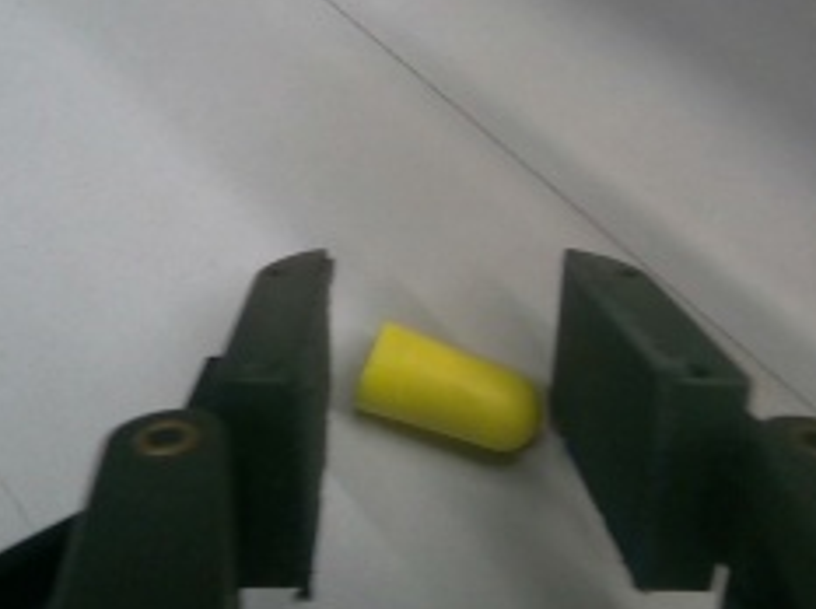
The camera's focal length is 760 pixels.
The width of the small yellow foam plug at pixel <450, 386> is 0.011 meters.
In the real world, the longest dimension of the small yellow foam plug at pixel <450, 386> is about 0.025 meters.
